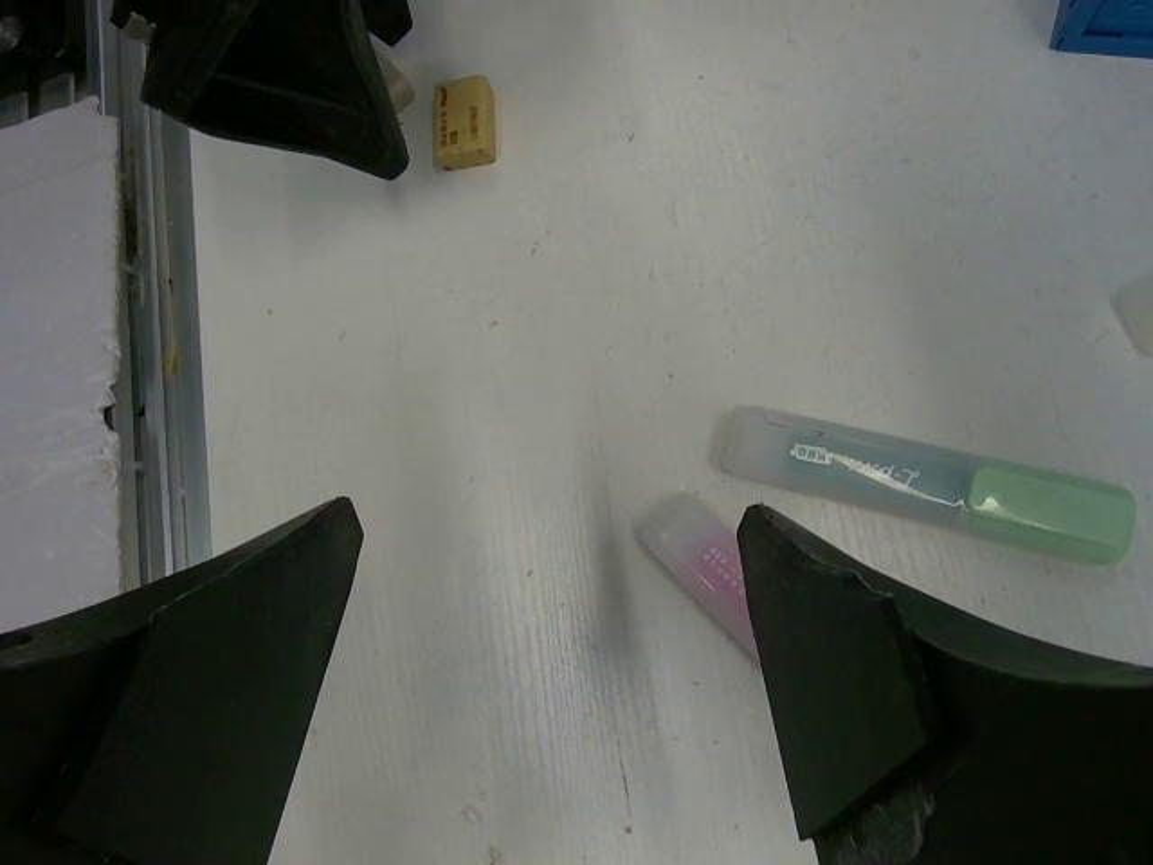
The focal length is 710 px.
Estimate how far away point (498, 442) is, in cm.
26.4
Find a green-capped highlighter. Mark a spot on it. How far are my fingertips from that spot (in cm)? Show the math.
Where the fingertips would meet: at (547, 521), depth ≈ 14.9 cm
Green-capped highlighter: at (928, 483), depth ≈ 21.4 cm
Ahead = object depth - fingertip depth = 21.4 - 14.9 = 6.5 cm
Right of the fingertips ≈ 11.3 cm
Down from the fingertips ≈ -0.4 cm
Distance = √(ahead² + right² + down²) = √(6.5² + 11.3² + (-0.4)²) = 13.0 cm
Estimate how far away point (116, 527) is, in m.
0.297
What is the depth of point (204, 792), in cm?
9.1
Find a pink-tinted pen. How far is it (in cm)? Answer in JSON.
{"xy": [701, 564], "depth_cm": 22.9}
